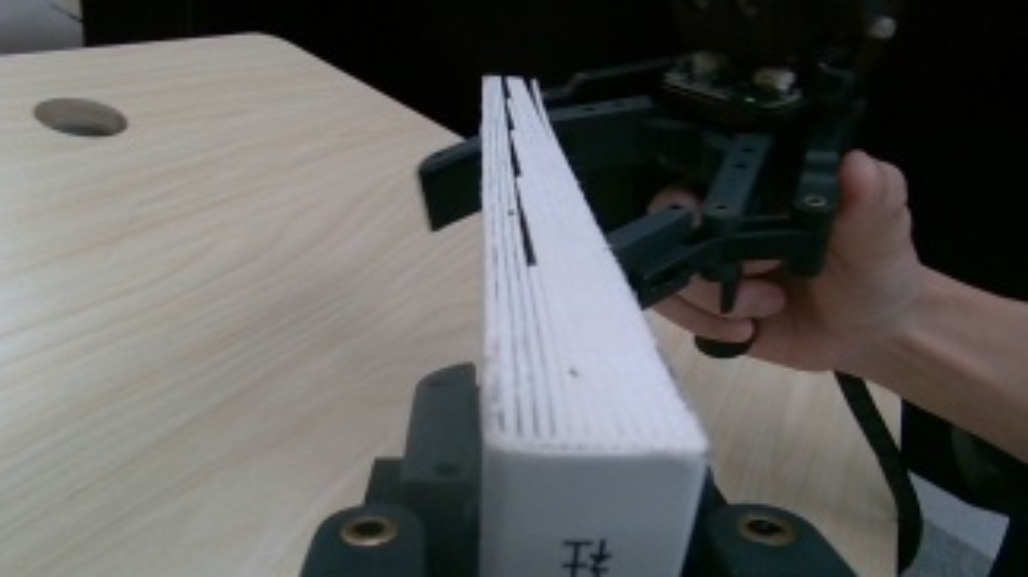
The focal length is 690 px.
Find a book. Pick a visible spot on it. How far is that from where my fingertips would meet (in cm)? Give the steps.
Where the fingertips would meet: pixel (526, 416), depth: about 11.2 cm
Book: pixel (591, 429), depth: about 6.0 cm
Forward = object depth - fingertip depth = 6.0 - 11.2 = -5.2 cm
Right of the fingertips: about 0.1 cm
Down from the fingertips: about -0.2 cm
Straight-line distance = sqrt(forward^2 + right^2 + down^2) = sqrt((-5.2)^2 + 0.1^2 + (-0.2)^2) = 5.2 cm
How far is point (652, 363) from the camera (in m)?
0.069
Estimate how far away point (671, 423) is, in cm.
6.1
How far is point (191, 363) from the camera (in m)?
0.293
